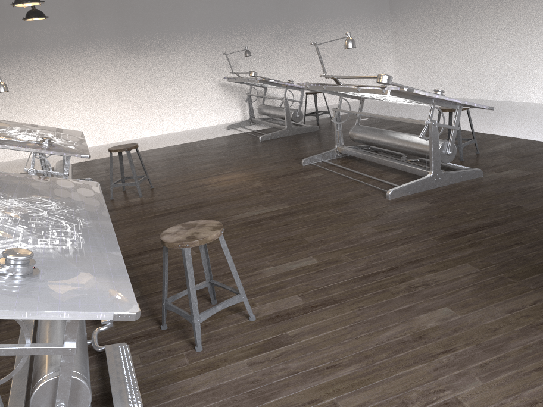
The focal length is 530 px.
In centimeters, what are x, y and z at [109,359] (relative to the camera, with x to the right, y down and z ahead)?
(-73, 70, 240)

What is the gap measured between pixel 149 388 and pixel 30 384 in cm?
49

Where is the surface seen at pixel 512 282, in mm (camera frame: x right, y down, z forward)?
(1260, 414, 2762)

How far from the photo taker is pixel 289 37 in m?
10.3

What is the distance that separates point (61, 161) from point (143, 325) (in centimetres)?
382

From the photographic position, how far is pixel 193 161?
6.96 m

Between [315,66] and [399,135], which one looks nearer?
[399,135]

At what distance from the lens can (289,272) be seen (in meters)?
3.23

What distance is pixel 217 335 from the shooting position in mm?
2642

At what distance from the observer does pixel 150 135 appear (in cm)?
980

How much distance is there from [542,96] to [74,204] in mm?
7441

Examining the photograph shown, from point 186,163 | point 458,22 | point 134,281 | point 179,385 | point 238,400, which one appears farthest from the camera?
point 458,22

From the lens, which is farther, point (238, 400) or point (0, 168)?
point (0, 168)

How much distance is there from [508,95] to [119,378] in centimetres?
812

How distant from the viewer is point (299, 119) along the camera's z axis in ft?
26.4

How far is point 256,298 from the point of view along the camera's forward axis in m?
2.97

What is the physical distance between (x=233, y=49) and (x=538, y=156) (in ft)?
21.1

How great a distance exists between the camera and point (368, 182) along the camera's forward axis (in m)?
4.92

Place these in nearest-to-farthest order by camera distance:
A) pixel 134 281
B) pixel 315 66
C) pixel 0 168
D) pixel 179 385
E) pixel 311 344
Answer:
pixel 179 385 → pixel 311 344 → pixel 134 281 → pixel 0 168 → pixel 315 66

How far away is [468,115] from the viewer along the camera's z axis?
5354mm

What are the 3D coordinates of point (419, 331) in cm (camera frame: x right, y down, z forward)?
(68, 59, 245)

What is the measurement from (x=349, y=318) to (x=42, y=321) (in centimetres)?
141
